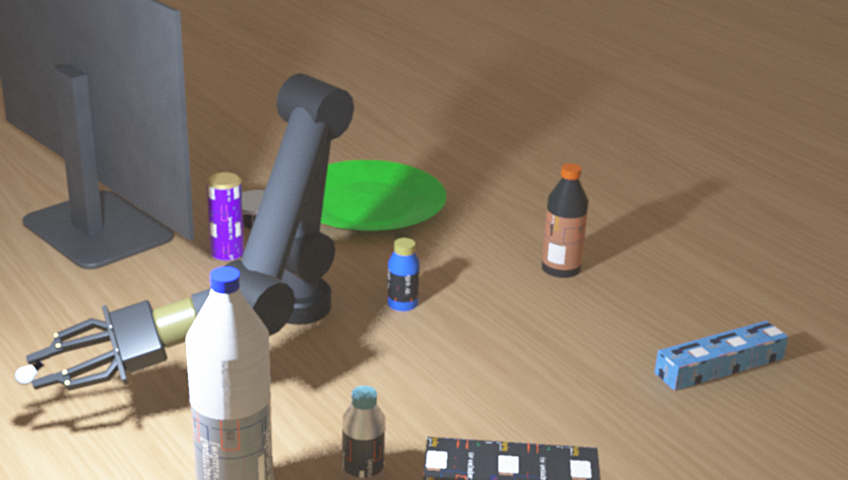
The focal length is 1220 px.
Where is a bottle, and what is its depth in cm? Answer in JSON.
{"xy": [363, 437], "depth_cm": 142.6}
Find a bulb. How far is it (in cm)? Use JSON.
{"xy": [28, 373], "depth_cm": 146.8}
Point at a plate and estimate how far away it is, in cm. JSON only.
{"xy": [379, 195], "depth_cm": 213.0}
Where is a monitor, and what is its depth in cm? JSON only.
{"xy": [102, 120], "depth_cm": 185.0}
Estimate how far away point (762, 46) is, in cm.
289.3
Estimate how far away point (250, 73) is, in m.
2.623
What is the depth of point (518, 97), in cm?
255.9
